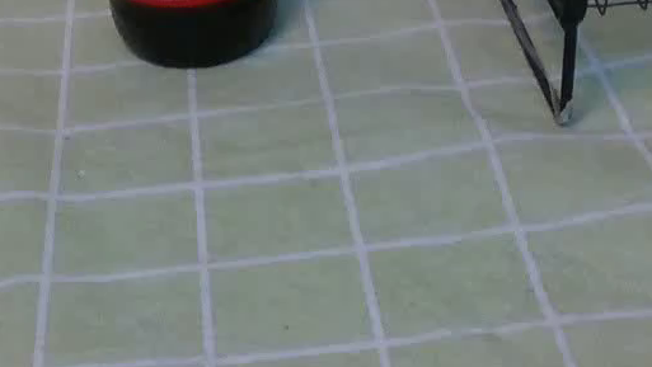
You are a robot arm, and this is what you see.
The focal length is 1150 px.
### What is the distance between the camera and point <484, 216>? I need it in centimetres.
34.4 cm

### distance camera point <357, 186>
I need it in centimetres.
35.7 cm

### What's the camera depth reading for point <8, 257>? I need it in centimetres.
33.6 cm

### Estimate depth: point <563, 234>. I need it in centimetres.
33.7 cm

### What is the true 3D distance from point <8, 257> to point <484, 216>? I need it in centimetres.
14.2 cm

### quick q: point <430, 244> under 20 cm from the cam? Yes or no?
no

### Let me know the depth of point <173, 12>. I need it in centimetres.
39.9 cm

